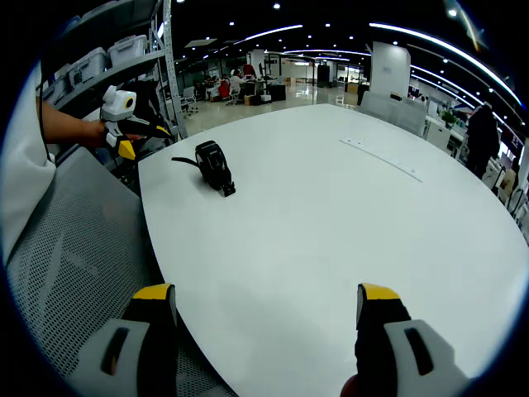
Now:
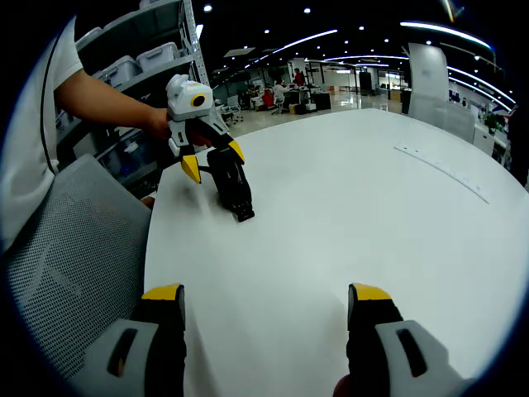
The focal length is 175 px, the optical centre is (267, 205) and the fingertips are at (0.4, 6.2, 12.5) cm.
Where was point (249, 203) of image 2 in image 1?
[231, 183]
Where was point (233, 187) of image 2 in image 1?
[216, 173]
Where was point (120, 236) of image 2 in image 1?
[123, 222]
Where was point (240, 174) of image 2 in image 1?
[224, 162]
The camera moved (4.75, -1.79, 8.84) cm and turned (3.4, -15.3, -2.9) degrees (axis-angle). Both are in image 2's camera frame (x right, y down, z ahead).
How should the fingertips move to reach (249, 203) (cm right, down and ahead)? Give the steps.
Same point in image 1: (231, 183)
Lens distortion: small
Corrected for the turn = (231, 183) rotated by (-3.4, 15.3, 2.9) degrees = (279, 193)
Shift in x = 279 − 249 = 30 px
Pixels from centre = 279 − 267 = 12 px
Depth = (focal length × move right − pixels from centre × move ahead) / shift = (175 × 4.75 − 12 × 8.84) / 30 = (831.25 − 106.08) / 30 = 725.17 / 30 = 24.2 cm
Right of the camera = (x − centre x) × depth / focal length = (249 − 267) × 24.2 / 175 = -2.5 cm
Down from the camera = (y − centre y) × depth / focal length = (203 − 205) × 24.2 / 175 = -0.3 cm
Offset = (right, down, depth) − fingertips = (-2.5, -0.3, 24.2) − (0.4, 6.2, 12.5) = (-2.9, -6.5, 11.7) cm
Between the fingers? no
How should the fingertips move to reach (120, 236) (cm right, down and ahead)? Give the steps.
Same point in image 1: (123, 222)
Lens distortion: too large to triangulate
Estimated depth ≈ 20.5 cm
Right of the camera ≈ -23.9 cm
Down from the camera ≈ 5.1 cm
Offset = (right, down, depth) − fingertips = (-23.9, 5.1, 20.5) − (0.4, 6.2, 12.5) = (-24.3, -1.1, 8.0) cm
Between the fingers? no
